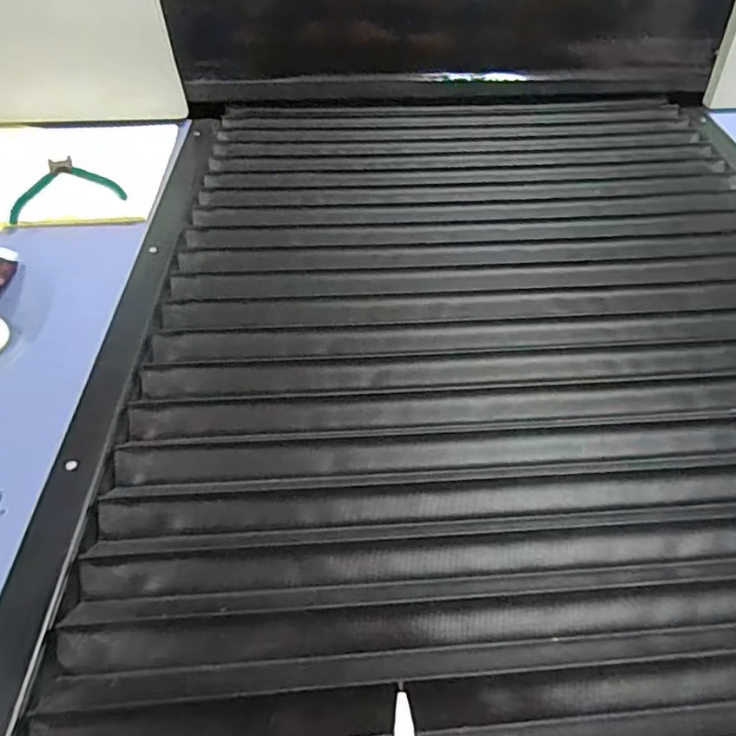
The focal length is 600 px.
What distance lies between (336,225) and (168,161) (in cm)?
26.9

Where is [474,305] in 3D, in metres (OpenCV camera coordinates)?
(0.112, -0.067, 0.611)

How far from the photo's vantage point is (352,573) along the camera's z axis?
43.8 centimetres

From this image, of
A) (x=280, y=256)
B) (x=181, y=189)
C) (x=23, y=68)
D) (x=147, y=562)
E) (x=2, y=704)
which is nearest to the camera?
(x=2, y=704)

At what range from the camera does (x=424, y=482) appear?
0.487 metres

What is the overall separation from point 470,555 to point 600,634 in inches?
3.89

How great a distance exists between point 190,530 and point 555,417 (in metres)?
0.309

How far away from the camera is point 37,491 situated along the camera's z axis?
0.477 metres

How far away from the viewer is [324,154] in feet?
2.645

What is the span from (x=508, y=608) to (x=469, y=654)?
42mm

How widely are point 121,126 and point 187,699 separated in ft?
2.533

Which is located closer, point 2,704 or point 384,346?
point 2,704

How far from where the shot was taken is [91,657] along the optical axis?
0.402 m

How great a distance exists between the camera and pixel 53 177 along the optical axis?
76.2 centimetres

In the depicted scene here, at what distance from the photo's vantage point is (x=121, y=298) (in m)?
0.625

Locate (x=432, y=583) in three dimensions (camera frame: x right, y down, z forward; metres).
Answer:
(0.047, 0.151, 0.432)

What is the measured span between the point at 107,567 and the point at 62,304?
0.993ft

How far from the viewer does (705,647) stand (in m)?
0.388

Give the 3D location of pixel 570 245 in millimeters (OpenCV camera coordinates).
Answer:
(241, -146, 681)

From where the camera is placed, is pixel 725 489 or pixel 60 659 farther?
pixel 725 489

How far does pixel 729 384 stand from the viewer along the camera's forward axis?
1.774 feet

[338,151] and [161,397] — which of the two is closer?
[161,397]

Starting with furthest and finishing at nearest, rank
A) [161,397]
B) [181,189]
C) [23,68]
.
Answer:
[23,68] → [181,189] → [161,397]
